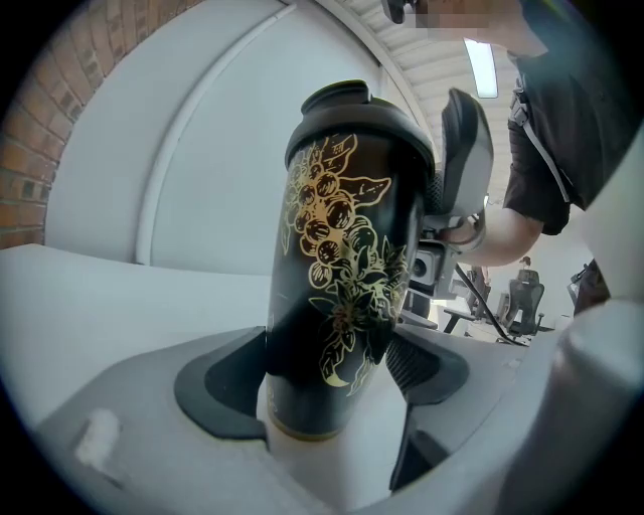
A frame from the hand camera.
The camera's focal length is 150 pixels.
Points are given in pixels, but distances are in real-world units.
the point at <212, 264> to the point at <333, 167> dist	493mm
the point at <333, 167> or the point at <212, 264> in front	The point at <333, 167>
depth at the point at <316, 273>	74mm
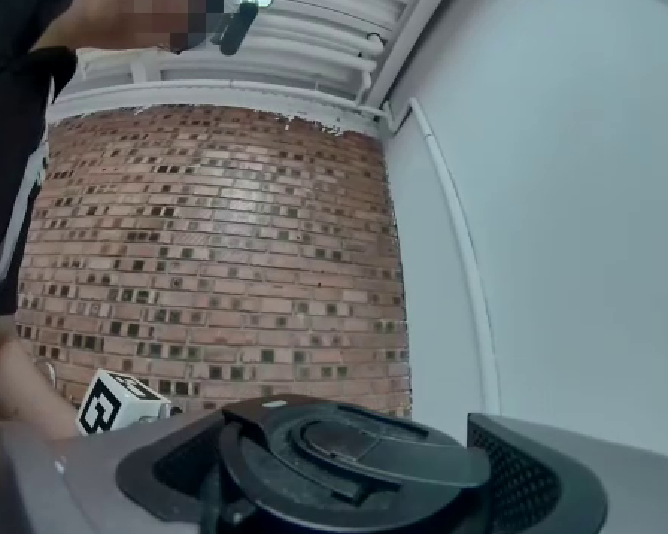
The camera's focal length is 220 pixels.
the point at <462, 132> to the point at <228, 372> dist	1177mm
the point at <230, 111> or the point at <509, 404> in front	The point at <509, 404>
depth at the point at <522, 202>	480mm
